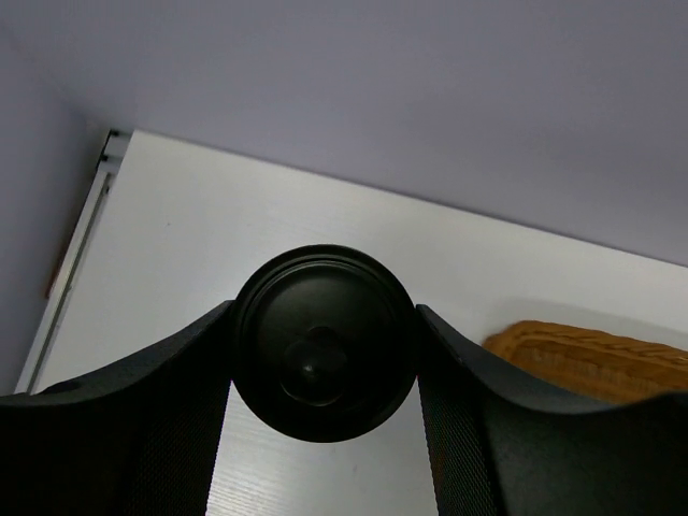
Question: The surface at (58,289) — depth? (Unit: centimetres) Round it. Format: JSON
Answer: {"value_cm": 41}

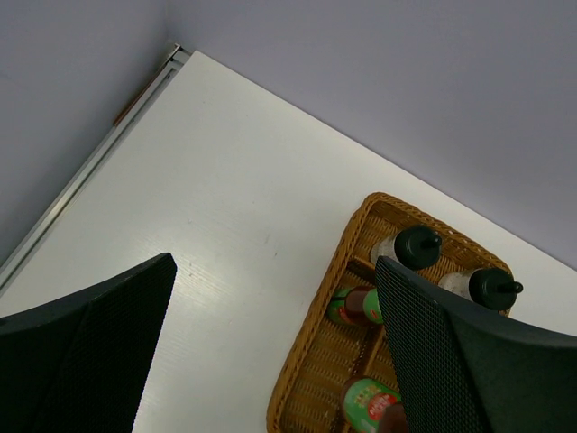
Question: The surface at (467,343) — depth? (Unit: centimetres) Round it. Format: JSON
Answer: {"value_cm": 7}

